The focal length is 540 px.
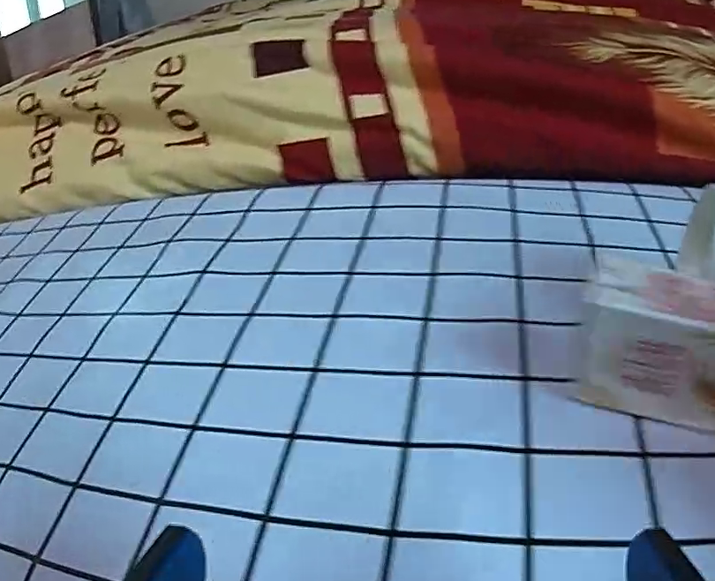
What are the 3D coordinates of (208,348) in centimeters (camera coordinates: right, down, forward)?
(-7.5, 2.7, 26.2)

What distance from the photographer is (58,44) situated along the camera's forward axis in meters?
2.22

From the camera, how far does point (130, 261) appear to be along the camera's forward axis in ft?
1.15

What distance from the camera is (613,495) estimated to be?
16.2 centimetres

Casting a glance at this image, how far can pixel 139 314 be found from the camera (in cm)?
29.6

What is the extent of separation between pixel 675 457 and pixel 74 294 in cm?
35.5

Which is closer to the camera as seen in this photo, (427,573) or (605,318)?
(427,573)

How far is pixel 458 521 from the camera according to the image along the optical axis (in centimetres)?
16.6

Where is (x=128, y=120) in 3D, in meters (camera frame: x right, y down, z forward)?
(-0.211, -0.162, 0.451)

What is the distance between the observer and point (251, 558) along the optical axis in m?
0.16

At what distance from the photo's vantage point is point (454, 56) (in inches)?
15.66

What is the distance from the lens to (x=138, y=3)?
1.68m

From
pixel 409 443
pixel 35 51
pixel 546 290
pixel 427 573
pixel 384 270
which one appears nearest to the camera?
pixel 427 573

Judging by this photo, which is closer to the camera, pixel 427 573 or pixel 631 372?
pixel 427 573

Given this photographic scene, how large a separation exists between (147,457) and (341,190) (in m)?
0.24

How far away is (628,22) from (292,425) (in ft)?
1.67

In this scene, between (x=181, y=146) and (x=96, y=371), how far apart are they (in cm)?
25.0
